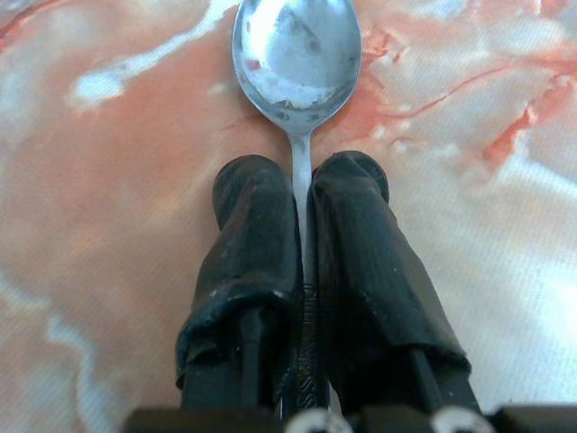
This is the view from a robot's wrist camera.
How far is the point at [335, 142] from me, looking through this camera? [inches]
Approx. 4.5 in.

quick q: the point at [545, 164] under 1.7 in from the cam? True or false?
False.

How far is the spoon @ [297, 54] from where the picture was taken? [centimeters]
Approx. 12.2 cm.

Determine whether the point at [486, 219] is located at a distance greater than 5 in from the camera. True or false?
False.

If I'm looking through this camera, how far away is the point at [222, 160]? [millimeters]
Approx. 106 mm.

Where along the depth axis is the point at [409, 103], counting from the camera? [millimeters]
Approx. 113 mm.

